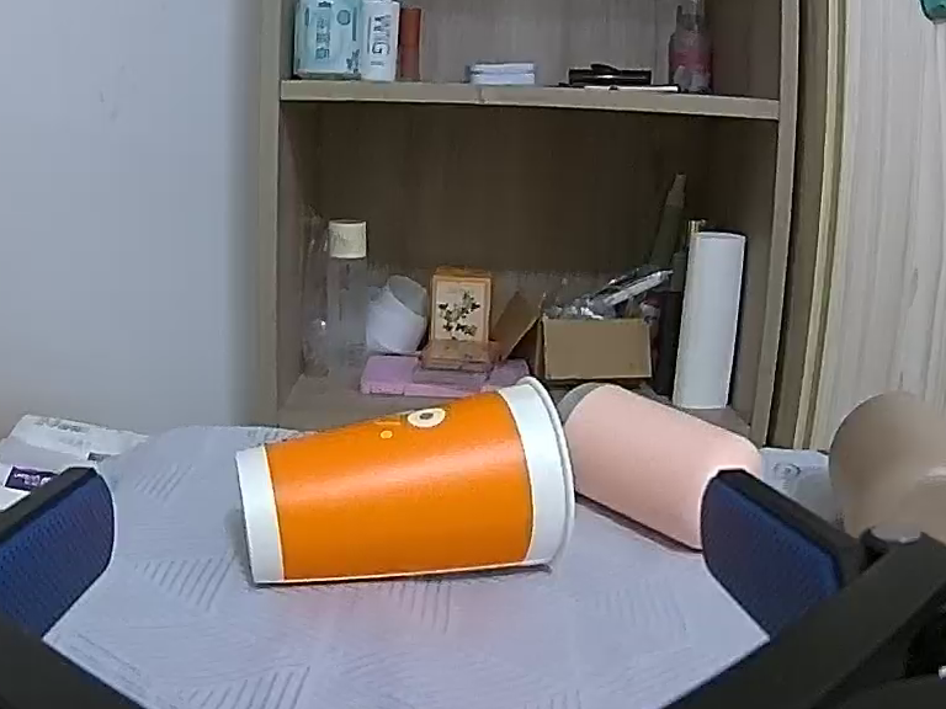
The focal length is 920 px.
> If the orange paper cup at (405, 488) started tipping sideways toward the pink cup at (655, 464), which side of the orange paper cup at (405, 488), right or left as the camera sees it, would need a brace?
right
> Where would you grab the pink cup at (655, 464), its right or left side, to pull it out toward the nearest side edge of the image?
right
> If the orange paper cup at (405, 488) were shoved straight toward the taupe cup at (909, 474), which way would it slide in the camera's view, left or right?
right
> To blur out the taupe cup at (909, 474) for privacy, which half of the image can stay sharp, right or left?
left
